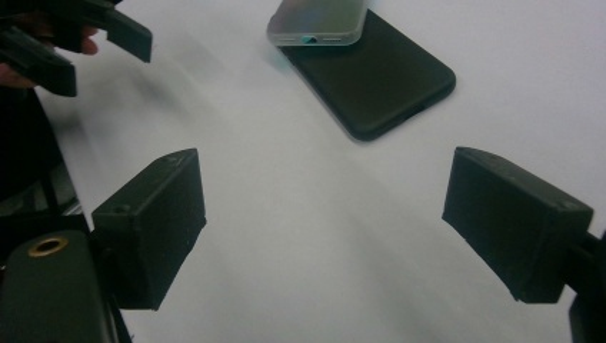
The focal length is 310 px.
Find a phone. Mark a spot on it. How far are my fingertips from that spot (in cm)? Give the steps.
Where the fingertips would meet: at (327, 189), depth ≈ 11.2 cm
Phone: at (308, 22), depth ≈ 23.9 cm
Forward = object depth - fingertip depth = 23.9 - 11.2 = 12.7 cm
Right of the fingertips ≈ -0.5 cm
Down from the fingertips ≈ -12.2 cm
Distance = sqrt(forward^2 + right^2 + down^2) = sqrt(12.7^2 + (-0.5)^2 + (-12.2)^2) = 17.6 cm
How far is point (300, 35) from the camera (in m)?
0.232
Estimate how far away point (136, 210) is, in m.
0.065
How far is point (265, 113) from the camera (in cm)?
23.6
